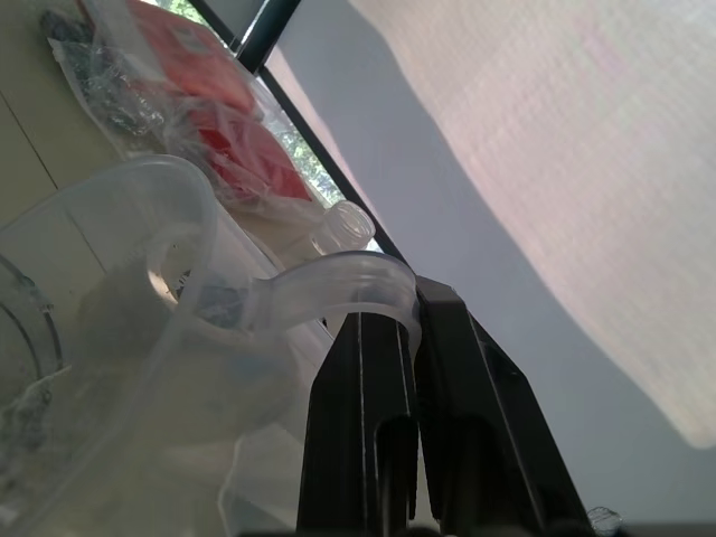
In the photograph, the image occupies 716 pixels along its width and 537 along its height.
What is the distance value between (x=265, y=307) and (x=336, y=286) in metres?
0.017

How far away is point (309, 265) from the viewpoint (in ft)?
0.272

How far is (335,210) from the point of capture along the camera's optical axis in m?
0.401

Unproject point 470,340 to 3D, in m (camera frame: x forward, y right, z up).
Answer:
(0.070, 0.019, -0.011)

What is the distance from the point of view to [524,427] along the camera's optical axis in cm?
6.0

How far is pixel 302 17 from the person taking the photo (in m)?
0.881

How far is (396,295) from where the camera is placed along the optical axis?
7.6 centimetres

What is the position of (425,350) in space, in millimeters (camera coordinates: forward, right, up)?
(73, 12, -14)

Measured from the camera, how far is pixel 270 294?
86mm

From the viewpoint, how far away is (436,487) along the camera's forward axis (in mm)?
65

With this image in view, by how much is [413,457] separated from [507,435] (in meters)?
0.013

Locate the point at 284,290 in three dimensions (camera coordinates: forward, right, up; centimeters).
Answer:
(8.5, -1.3, -0.4)

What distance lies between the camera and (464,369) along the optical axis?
66mm

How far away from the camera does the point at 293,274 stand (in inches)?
3.32
